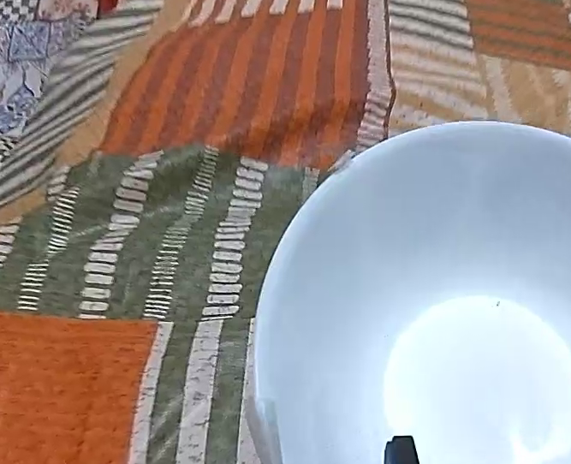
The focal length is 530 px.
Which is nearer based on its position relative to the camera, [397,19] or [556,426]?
[556,426]

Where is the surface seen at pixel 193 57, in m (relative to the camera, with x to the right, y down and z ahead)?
(-0.070, -0.131, 0.374)

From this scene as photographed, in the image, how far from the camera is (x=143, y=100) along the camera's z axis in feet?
1.140

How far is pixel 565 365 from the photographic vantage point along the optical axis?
148 millimetres

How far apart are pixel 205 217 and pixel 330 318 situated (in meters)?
0.163

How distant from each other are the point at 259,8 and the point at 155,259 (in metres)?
0.271

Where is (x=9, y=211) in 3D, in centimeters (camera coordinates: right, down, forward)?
(-17.7, -1.9, 30.6)

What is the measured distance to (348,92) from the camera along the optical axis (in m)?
0.347

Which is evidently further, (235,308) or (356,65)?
(356,65)

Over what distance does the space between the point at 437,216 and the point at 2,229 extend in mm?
244

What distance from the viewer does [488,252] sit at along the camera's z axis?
15.6cm

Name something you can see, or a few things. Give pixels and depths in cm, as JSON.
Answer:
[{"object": "white bowl", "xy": [508, 359], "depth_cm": 14.8}, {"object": "patchwork bedspread", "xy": [24, 419], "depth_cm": 19.7}]

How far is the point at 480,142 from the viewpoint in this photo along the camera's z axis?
0.143 m

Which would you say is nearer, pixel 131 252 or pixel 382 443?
pixel 382 443

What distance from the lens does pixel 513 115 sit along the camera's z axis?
0.369 m

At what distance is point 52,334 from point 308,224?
165 millimetres

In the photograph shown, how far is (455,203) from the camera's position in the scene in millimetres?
148

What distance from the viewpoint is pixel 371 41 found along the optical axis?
0.393 meters
